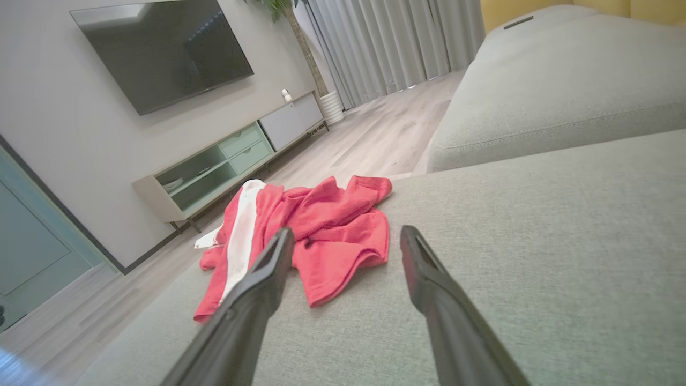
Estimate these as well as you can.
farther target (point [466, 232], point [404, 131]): point [404, 131]
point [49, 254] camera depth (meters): 1.902
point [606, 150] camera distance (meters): 0.270
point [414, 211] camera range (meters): 0.310
